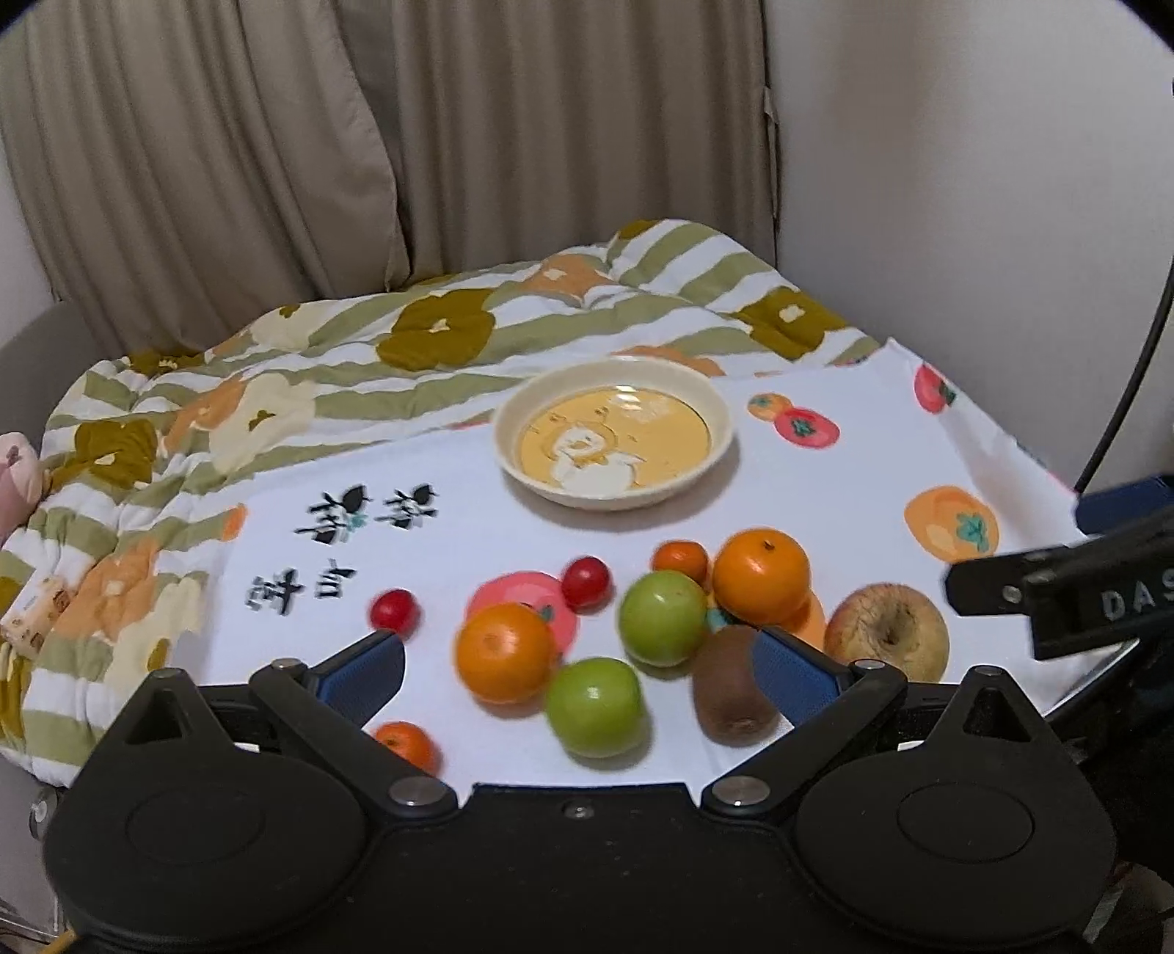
After a horizontal mirror of the image, is the orange at x=507, y=650 found to the right or left of the brown kiwi?
Right.
If the orange at x=507, y=650 is nudged a bit to the right in the camera view, does the horizontal gap between it and the brown kiwi shrink?
Yes.
